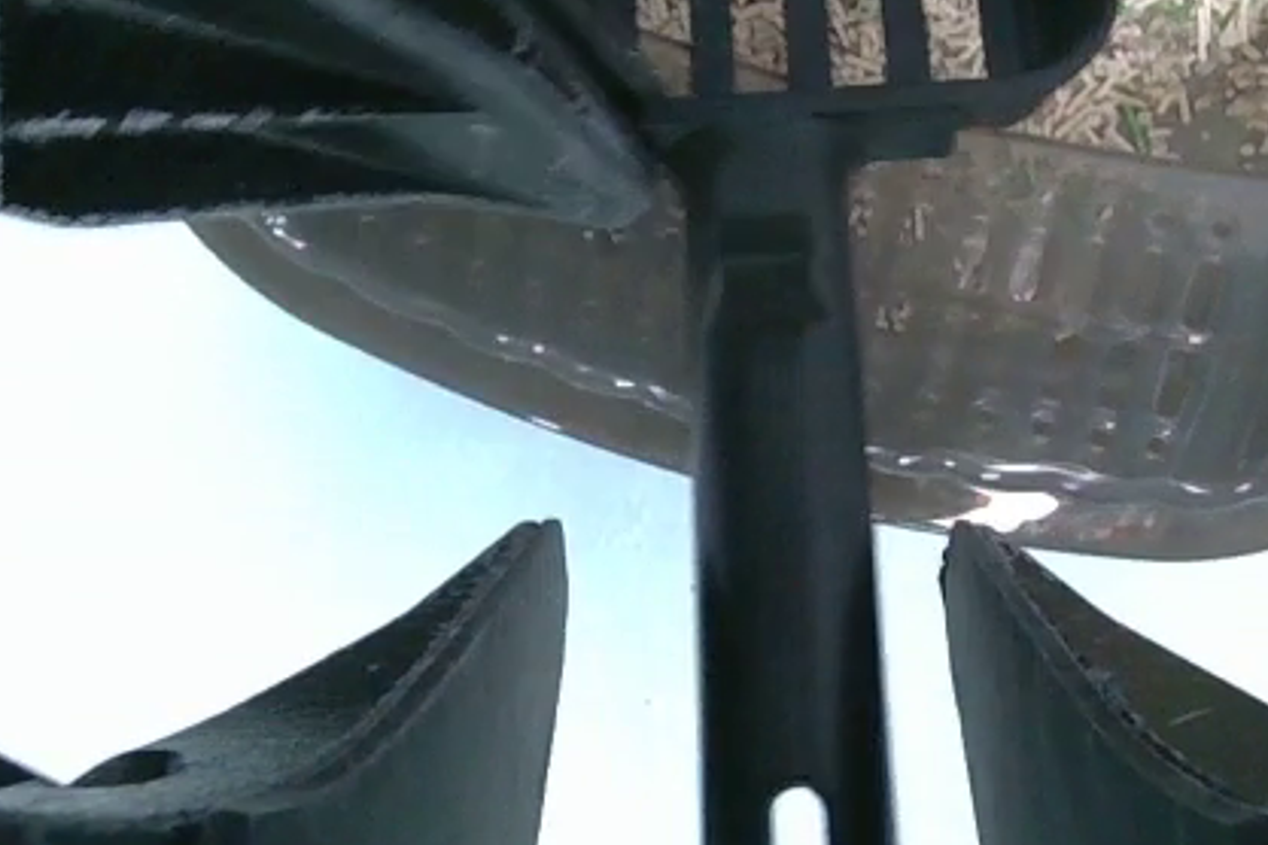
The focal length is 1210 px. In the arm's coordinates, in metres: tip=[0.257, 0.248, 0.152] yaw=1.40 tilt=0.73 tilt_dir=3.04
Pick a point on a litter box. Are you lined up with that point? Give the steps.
Litter box: at (1138, 357)
Where the gripper would land if it went straight down: (763, 542)
Offset right in the image: about 0.058 m
Offset up in the image: about 0.016 m
Image right, in the arm's axes = (cos(yaw), sin(yaw)) = (cos(1.40), sin(1.40)) = (0.170, 0.985)
Image up, in the arm's axes = (-sin(yaw), cos(yaw)) = (-0.985, 0.170)
Move = offset right * image right + offset up * image up = 0.058 * (0.170, 0.985) + 0.016 * (-0.985, 0.170) = (-0.006, 0.060) m
Target = tip + move = (0.257, 0.248) + (-0.006, 0.060) = (0.251, 0.308) m
Distance to move = sqrt((-0.006)^2 + 0.060^2) = 0.060 m
Lined up (within 0.02 m)? 0.060 >= 0.02, so no
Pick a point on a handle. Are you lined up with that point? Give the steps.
Handle: at (789, 621)
Where the gripper would land if it went straight down: (763, 542)
Offset right in the image: about 0.004 m
Offset up in the image: about -0.005 m
Image right, in the arm's axes = (cos(yaw), sin(yaw)) = (cos(1.40), sin(1.40)) = (0.170, 0.985)
Image up, in the arm's axes = (-sin(yaw), cos(yaw)) = (-0.985, 0.170)
Move = offset right * image right + offset up * image up = 0.004 * (0.170, 0.985) + (-0.005) * (-0.985, 0.170) = (0.006, 0.003) m
Target = tip + move = (0.257, 0.248) + (0.006, 0.003) = (0.263, 0.251) m
Distance to move = sqrt(0.006^2 + 0.003^2) = 0.007 m
Lined up (within 0.02 m)? 0.007 < 0.02, so yes
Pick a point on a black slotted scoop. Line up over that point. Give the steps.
Black slotted scoop: at (761, 159)
Where the gripper would land if it went straight down: (763, 542)
Offset right in the image: about -0.001 m
Offset up in the image: about 0.048 m
Image right, in the arm's axes = (cos(yaw), sin(yaw)) = (cos(1.40), sin(1.40)) = (0.170, 0.985)
Image up, in the arm's axes = (-sin(yaw), cos(yaw)) = (-0.985, 0.170)
Move = offset right * image right + offset up * image up = -0.001 * (0.170, 0.985) + 0.048 * (-0.985, 0.170) = (-0.047, 0.007) m
Target = tip + move = (0.257, 0.248) + (-0.047, 0.007) = (0.210, 0.255) m
Distance to move = sqrt((-0.047)^2 + 0.007^2) = 0.048 m
Already lined up (within 0.02 m)? 0.048 >= 0.02, so no
